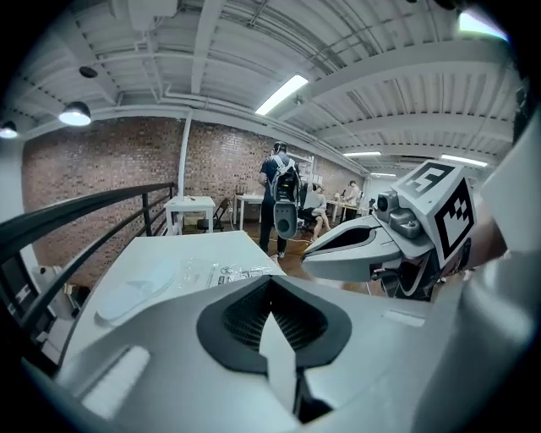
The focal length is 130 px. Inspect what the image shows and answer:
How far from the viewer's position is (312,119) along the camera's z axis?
9.243ft

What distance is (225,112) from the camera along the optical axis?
7.794ft

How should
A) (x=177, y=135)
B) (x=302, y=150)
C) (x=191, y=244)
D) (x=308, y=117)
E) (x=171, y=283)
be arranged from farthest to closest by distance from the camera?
(x=302, y=150), (x=308, y=117), (x=177, y=135), (x=191, y=244), (x=171, y=283)

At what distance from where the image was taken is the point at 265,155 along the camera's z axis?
3.172m

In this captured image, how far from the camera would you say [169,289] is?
0.261 meters

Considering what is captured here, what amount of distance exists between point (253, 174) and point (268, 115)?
1500mm

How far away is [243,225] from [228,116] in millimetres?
2666

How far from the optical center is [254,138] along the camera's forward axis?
2927 mm

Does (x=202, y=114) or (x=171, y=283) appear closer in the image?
(x=171, y=283)

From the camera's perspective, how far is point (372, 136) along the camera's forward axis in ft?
8.782

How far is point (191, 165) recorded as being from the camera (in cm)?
239.3

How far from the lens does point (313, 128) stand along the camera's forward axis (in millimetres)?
3263

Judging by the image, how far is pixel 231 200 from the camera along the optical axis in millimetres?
3015

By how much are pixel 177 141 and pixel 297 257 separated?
128.06 inches

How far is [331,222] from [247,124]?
3837mm

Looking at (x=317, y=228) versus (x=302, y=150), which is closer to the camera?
(x=317, y=228)

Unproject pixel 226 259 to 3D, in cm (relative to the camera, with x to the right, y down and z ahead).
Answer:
(-16.2, 17.1, 45.1)

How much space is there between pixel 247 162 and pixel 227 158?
486mm

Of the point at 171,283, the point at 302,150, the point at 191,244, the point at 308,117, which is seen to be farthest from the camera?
the point at 302,150

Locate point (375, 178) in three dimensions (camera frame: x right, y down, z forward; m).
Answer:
(4.590, -1.557, 4.505)

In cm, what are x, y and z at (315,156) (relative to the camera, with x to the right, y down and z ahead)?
(155.3, -196.9, 398.7)

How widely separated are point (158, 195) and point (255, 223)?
2.364m

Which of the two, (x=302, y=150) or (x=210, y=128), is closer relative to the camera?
(x=210, y=128)
